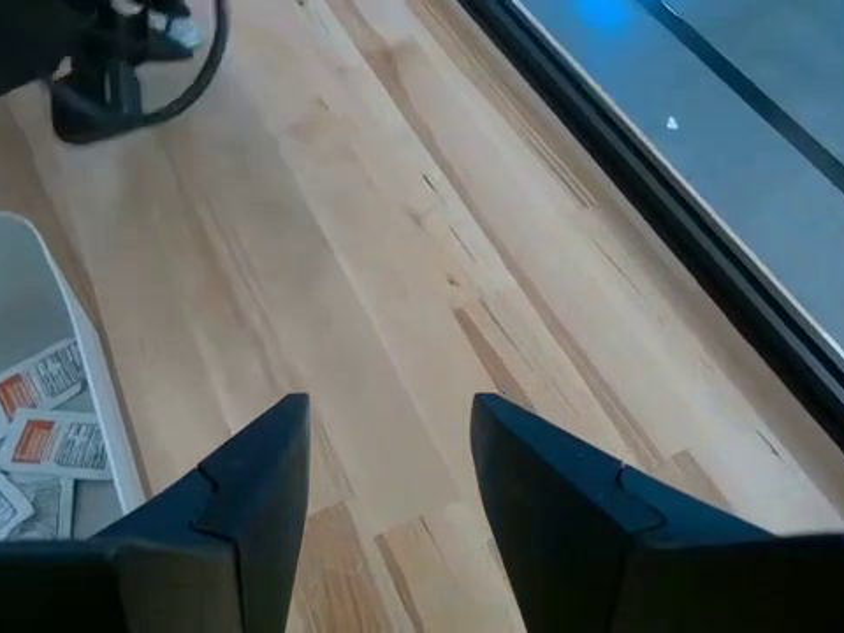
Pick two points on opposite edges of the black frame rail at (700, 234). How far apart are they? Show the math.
Actual size: about 2.6 cm
Edges: (677, 255), (714, 223)
Size in the image = sqrt((714 - 677)^2 + (255 - 223)^2) = 49 px
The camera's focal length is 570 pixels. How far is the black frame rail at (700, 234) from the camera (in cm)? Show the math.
Distance = focal length * actual size / size in the image = 570 * 2.6 / 49 = 30.2 cm
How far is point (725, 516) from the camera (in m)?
0.062
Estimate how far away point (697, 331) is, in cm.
31.2
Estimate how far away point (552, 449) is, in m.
0.079
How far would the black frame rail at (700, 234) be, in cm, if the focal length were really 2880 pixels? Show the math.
Distance = focal length * actual size / size in the image = 2880 * 2.6 / 49 = 152.8 cm
